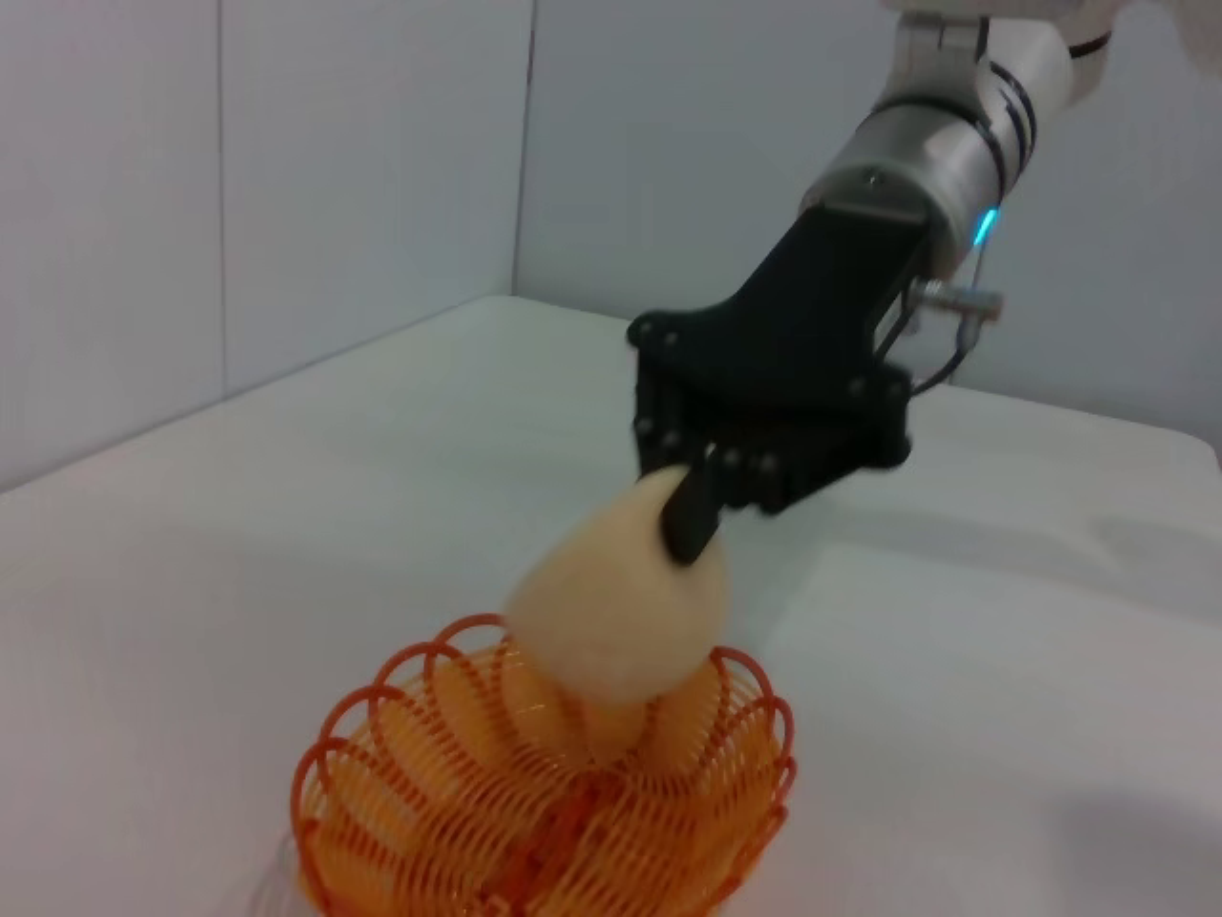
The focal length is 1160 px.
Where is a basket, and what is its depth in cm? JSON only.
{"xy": [485, 793], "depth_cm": 35.8}
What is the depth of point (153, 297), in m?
0.58
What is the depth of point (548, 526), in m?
0.56
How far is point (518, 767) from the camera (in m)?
0.37
